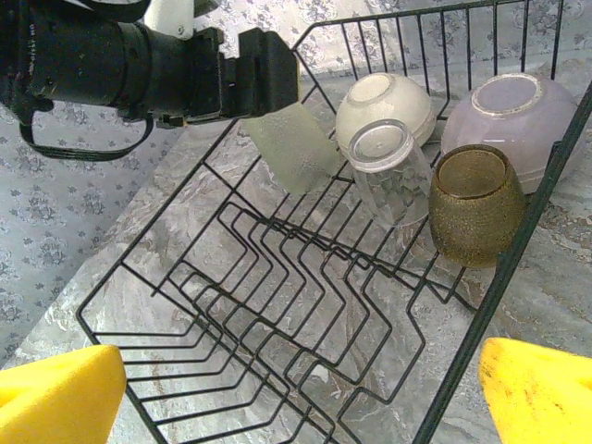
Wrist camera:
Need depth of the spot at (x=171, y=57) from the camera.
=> approx. 24.5 cm
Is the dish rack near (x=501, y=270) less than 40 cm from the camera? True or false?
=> true
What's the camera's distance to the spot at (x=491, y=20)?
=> approx. 43.7 cm
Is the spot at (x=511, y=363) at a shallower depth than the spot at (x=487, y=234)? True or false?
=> true
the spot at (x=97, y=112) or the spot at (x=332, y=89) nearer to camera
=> the spot at (x=332, y=89)
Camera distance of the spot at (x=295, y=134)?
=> approx. 38.8 cm
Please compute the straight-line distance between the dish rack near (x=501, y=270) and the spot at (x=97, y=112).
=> approx. 73.5 cm
